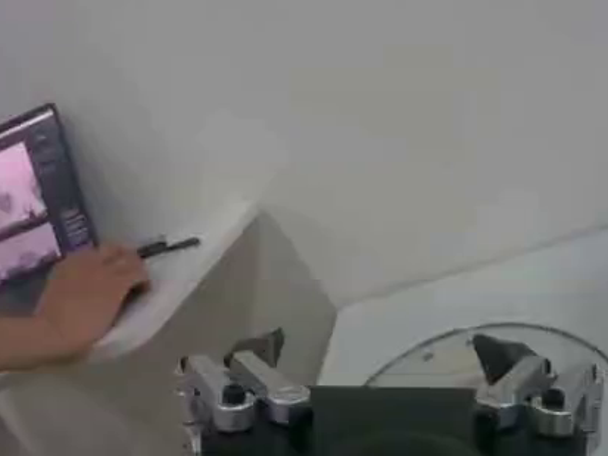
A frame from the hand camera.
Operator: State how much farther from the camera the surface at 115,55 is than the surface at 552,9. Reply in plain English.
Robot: Along the optical axis, the surface at 115,55 is offset behind the surface at 552,9 by 0.167 meters.
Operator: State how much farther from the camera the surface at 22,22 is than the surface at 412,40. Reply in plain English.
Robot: Along the optical axis, the surface at 22,22 is offset behind the surface at 412,40 by 0.131 meters.
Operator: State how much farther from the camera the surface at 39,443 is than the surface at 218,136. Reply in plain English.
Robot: Along the optical axis, the surface at 39,443 is offset behind the surface at 218,136 by 0.323 meters.
